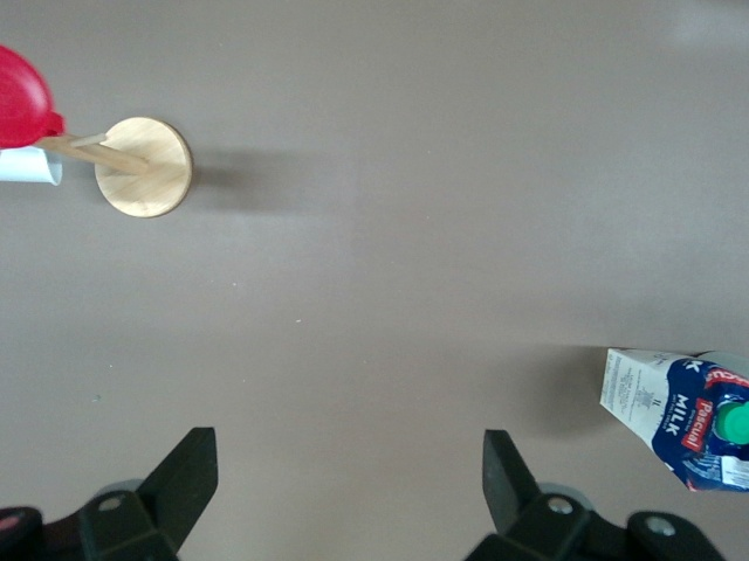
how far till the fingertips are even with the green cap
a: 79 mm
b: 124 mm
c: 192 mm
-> c
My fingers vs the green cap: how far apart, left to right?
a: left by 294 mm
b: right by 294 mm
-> b
